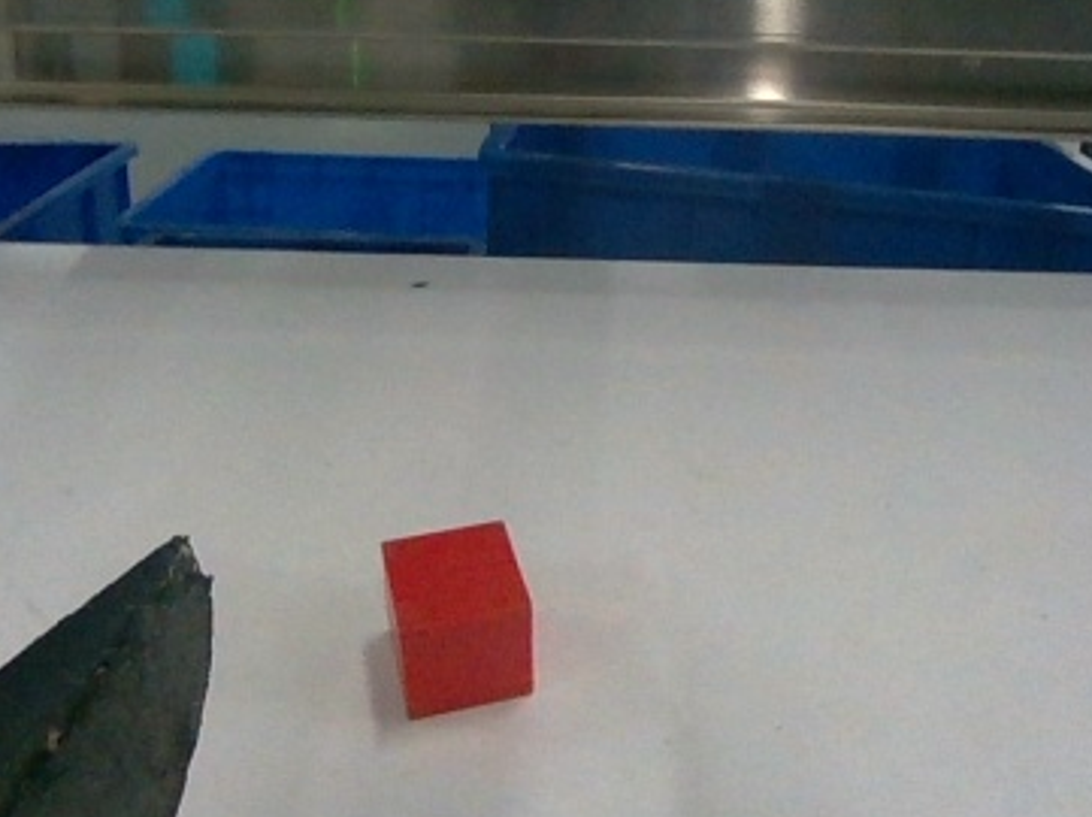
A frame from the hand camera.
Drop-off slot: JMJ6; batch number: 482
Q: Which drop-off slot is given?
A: JMJ6
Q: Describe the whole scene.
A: A red cube sits on a plain white surface, with a dark, worn gripper finger reaching in from the lower left. Behind the far edge of the surface are several blue bins, and beyond them is a shiny, reflective panel.
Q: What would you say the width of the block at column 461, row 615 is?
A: 3.5 centimetres
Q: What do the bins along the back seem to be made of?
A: Blue plastic
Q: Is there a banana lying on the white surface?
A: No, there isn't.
